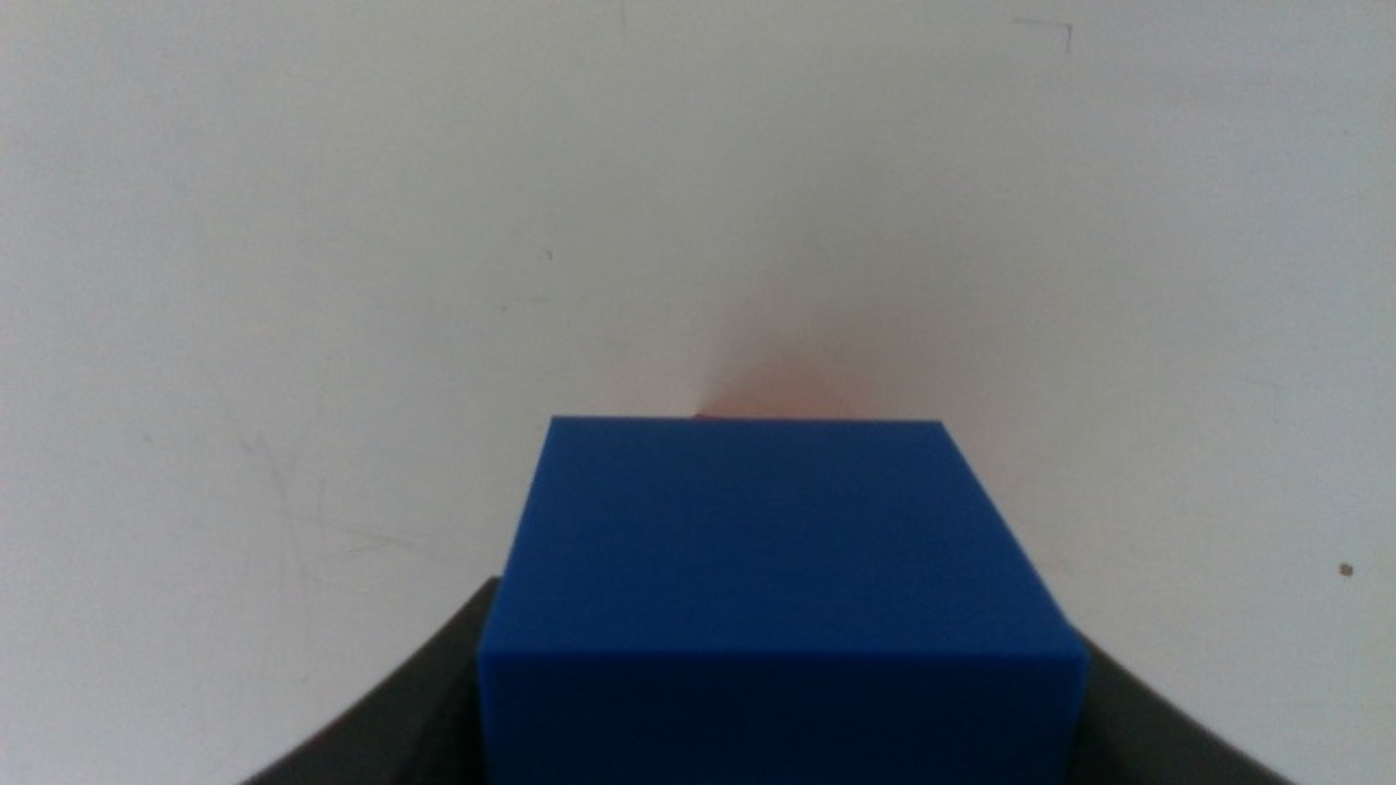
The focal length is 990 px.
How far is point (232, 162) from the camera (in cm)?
23.1
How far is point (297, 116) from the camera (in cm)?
23.0
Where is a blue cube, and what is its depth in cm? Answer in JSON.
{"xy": [777, 620], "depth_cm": 10.3}
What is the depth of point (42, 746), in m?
0.245
